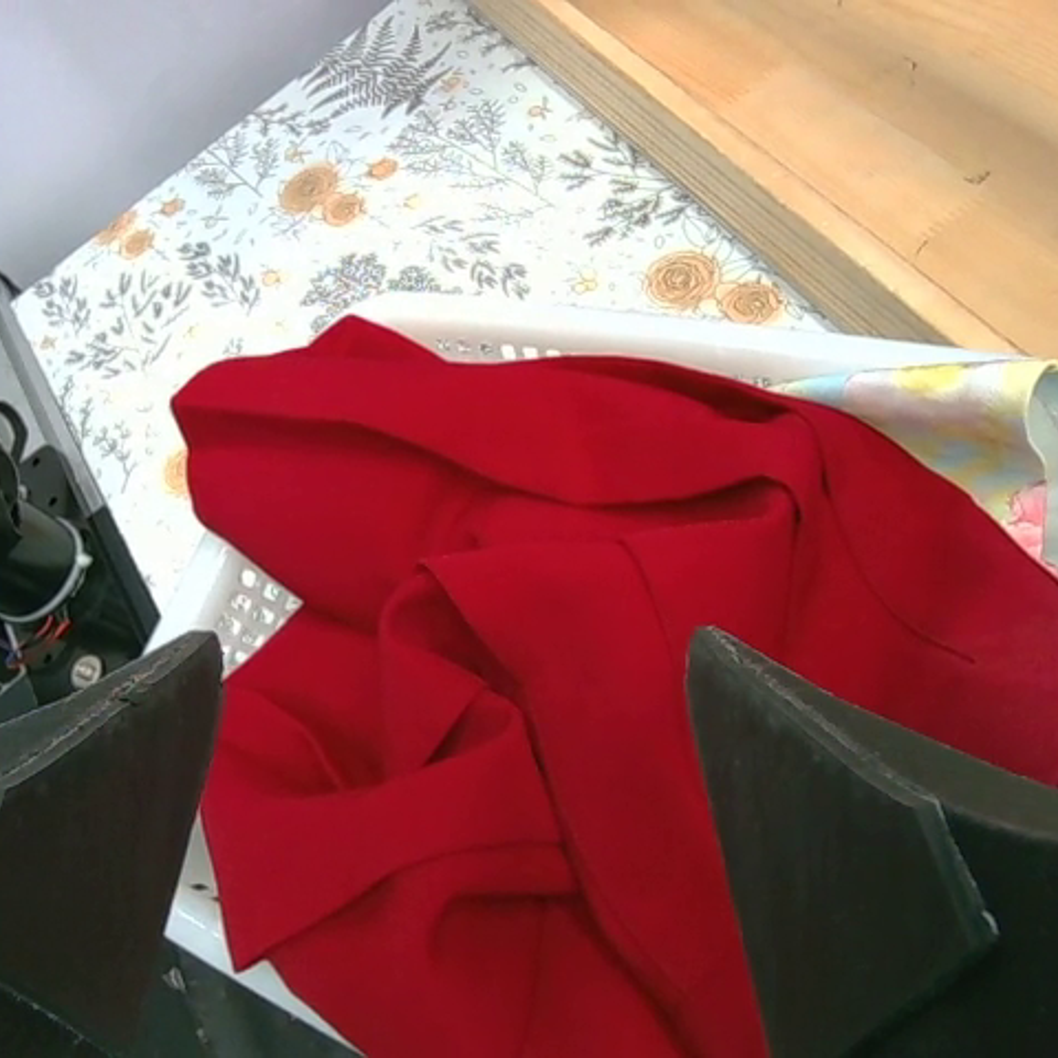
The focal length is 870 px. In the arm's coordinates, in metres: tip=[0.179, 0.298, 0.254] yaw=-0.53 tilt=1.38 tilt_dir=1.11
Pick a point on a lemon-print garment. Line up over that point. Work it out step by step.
Lemon-print garment: pixel (1037, 439)
Spot straight below the gripper: (575, 773)
Error right in the picture ≈ 0.142 m
Error up in the picture ≈ 0.097 m
Picture right, in the arm's axes = (cos(yaw), sin(yaw)) = (cos(-0.53), sin(-0.53)) = (0.863, -0.506)
Picture up, in the arm's axes = (-sin(yaw), cos(yaw)) = (0.506, 0.863)
Move = error right * picture right + error up * picture up = 0.142 * (0.863, -0.506) + 0.097 * (0.506, 0.863) = (0.172, 0.012) m
Goal = tip + move = (0.179, 0.298) + (0.172, 0.012) = (0.351, 0.310) m
Length of the move = sqrt(0.172^2 + 0.012^2) = 0.172 m
Lined up before the move (within 0.02 m)? 0.172 >= 0.02, so no
